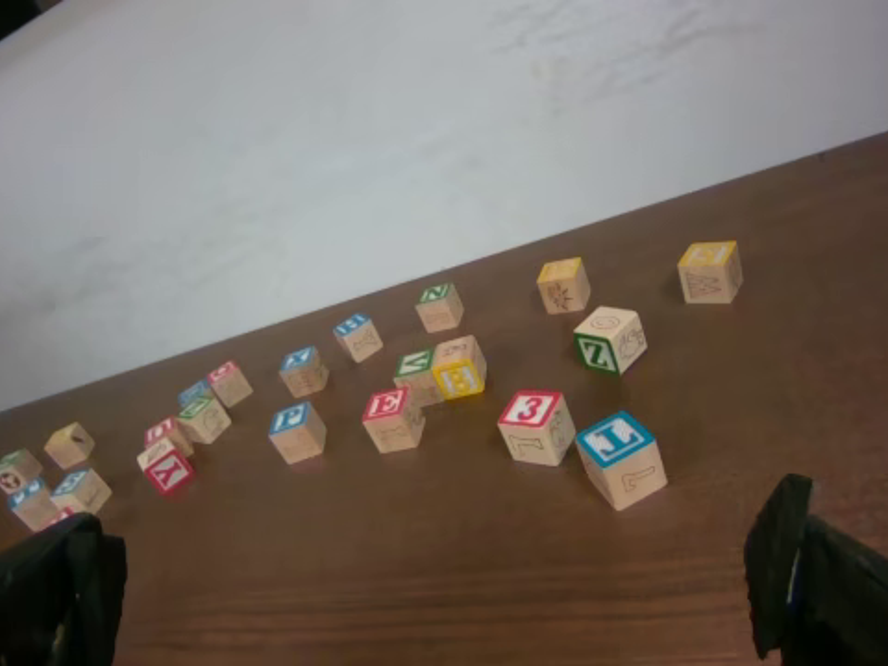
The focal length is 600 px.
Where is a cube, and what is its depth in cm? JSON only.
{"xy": [618, 444], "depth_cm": 29.5}
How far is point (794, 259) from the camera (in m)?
0.411
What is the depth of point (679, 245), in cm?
49.1
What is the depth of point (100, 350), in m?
0.804
